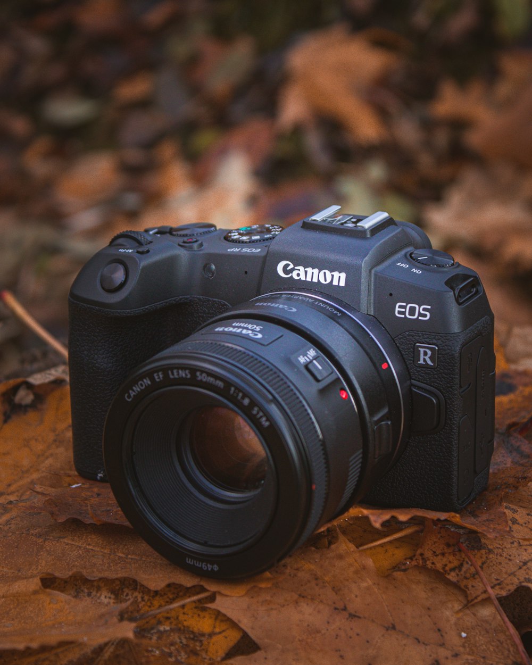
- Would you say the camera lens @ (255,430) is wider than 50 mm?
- Yes
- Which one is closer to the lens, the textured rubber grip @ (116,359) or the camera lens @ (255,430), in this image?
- The camera lens is nearer.
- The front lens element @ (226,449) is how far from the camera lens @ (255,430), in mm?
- I get 37 mm.
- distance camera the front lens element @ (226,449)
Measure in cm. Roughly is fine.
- Depth: 35 cm.
